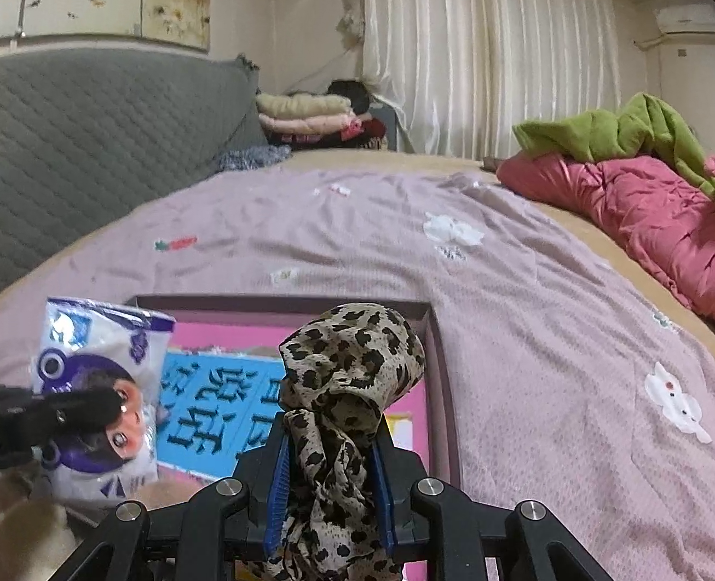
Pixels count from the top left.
### Nearer to camera: the point at (x=358, y=511), or the point at (x=134, y=206)?
the point at (x=358, y=511)

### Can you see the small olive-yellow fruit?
no

### Locate a leopard-print scarf and estimate the distance from the camera (cm).
(x=350, y=375), 9.7 centimeters

